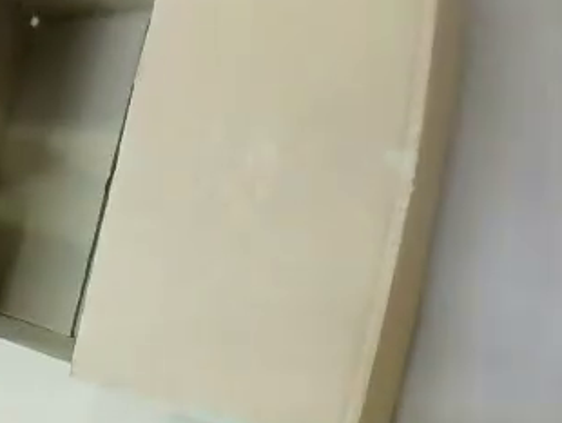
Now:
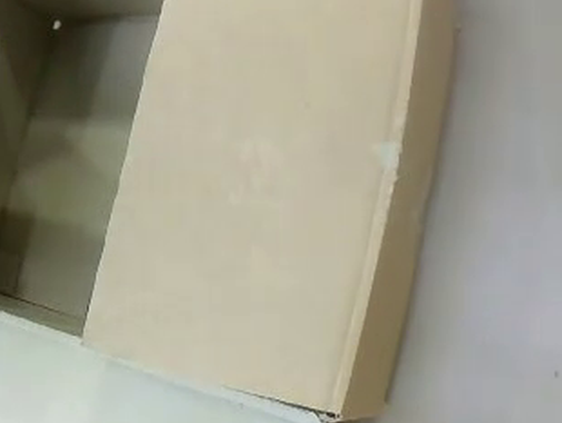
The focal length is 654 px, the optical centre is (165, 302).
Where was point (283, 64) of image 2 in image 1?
[288, 65]
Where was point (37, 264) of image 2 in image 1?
[17, 275]
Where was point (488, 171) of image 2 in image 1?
[498, 179]
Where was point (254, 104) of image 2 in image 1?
[257, 109]
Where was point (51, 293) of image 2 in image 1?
[35, 307]
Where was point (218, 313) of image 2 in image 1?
[220, 338]
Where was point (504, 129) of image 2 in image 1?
[514, 134]
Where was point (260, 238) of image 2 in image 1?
[264, 257]
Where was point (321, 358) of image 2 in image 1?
[332, 386]
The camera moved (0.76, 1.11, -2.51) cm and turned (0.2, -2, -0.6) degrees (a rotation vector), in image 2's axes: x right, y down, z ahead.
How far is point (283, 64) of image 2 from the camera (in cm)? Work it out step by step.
Match in image 1: (288, 65)
Lens distortion: too large to triangulate
Depth by eye ~ 28.5 cm
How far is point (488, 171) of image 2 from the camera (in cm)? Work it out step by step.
Match in image 1: (498, 179)
Lens distortion: too large to triangulate
Depth by eye ~ 34.4 cm
